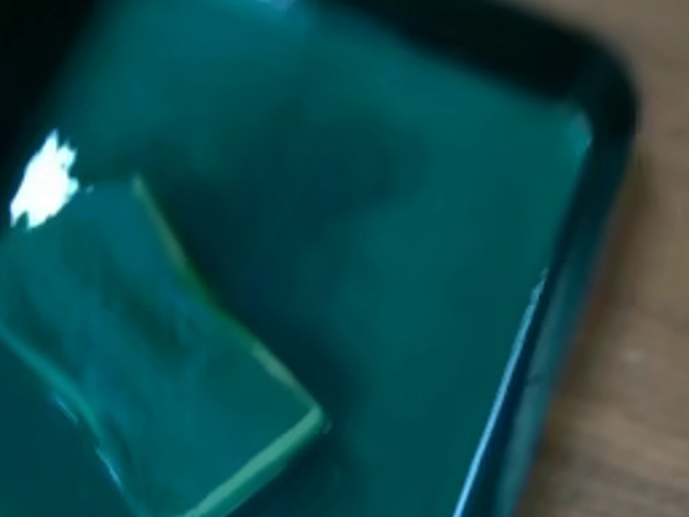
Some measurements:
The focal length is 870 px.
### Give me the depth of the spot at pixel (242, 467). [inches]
I'd say 9.3 inches.

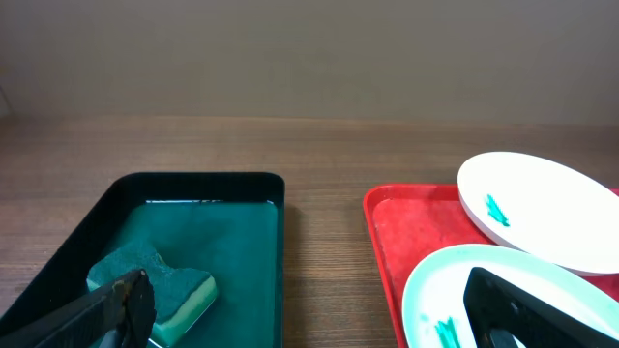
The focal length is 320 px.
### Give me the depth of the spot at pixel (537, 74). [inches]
I'd say 22.0 inches.

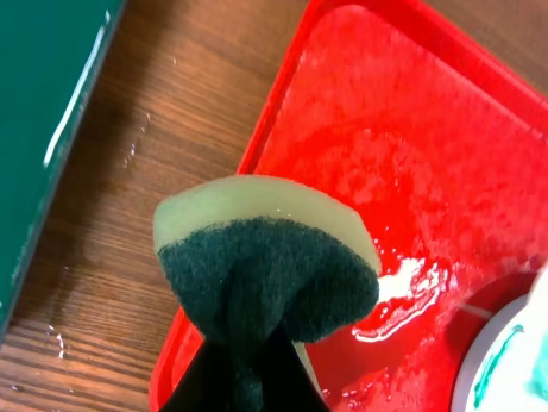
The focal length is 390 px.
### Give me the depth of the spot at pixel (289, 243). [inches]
I'd say 3.1 inches.

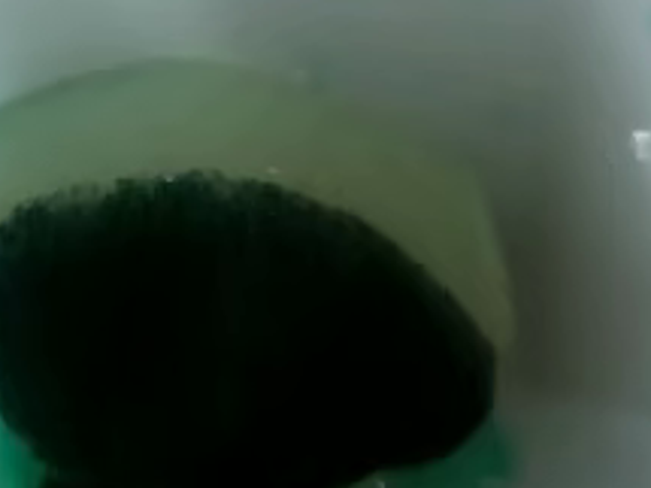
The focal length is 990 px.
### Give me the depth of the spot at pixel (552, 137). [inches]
I'd say 4.8 inches.

